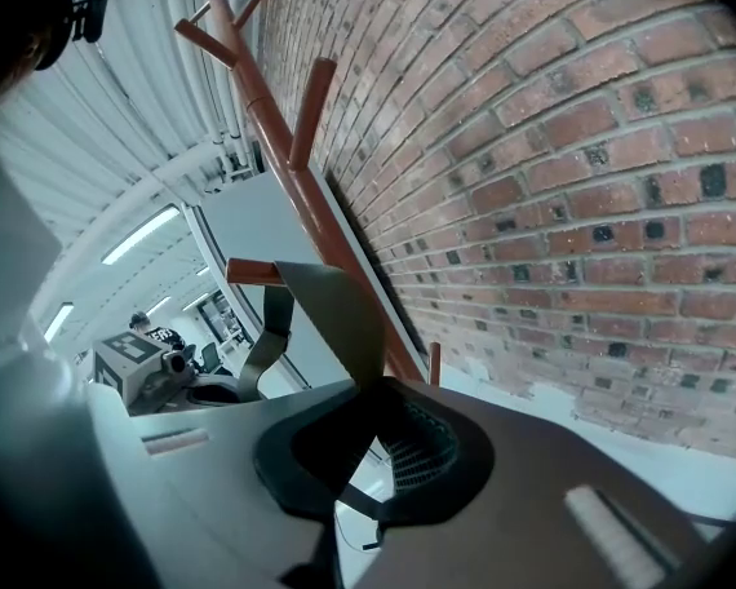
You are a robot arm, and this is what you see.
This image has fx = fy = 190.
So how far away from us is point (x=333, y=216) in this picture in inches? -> 6.6
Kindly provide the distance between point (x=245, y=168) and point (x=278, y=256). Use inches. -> 81.9
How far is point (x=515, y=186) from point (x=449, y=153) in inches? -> 6.0
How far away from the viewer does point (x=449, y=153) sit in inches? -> 12.6
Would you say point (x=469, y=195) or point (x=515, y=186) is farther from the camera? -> point (x=469, y=195)
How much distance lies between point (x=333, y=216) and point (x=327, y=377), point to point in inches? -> 28.7
